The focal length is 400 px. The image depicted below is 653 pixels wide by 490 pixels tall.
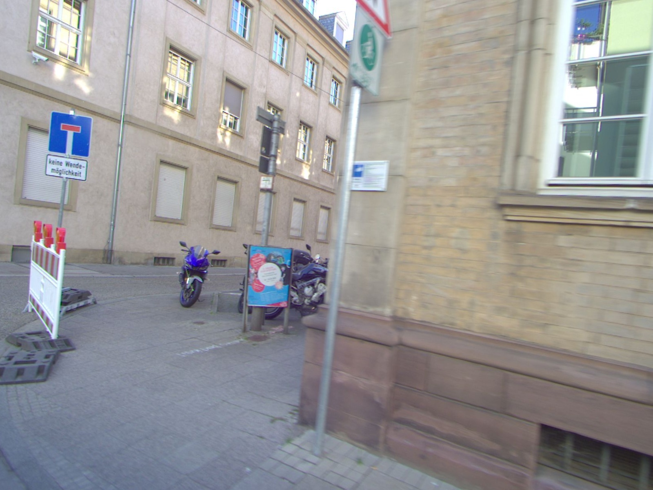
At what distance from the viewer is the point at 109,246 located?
13.9 metres

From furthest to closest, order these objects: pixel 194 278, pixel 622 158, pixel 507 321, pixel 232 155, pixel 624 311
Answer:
1. pixel 232 155
2. pixel 194 278
3. pixel 622 158
4. pixel 507 321
5. pixel 624 311

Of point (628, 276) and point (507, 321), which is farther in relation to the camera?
point (507, 321)

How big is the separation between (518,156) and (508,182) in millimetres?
167

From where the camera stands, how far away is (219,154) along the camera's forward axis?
17.4m

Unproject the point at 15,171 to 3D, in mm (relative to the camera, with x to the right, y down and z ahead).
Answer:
(-8844, -2015, 11392)

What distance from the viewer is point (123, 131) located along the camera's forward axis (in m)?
13.9

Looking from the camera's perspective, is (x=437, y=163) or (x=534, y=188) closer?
(x=534, y=188)

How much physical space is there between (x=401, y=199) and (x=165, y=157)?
14.3 m

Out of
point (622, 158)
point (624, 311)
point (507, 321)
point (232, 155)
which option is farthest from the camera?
point (232, 155)

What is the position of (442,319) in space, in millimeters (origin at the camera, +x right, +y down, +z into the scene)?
(788, 492, 2736)

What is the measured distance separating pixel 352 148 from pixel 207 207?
50.9 feet

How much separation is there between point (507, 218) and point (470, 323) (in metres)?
0.69

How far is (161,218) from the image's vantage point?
15.2 metres

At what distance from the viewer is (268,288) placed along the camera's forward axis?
19.7 ft

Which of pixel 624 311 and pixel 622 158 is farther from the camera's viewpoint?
pixel 622 158

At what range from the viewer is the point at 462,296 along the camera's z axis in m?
2.69

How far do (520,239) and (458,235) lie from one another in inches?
14.8

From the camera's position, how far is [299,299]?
275 inches

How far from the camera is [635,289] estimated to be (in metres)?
2.22

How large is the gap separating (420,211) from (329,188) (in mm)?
23408

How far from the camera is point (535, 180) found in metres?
2.55

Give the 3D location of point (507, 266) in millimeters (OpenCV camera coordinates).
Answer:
(1145, 130, 2556)
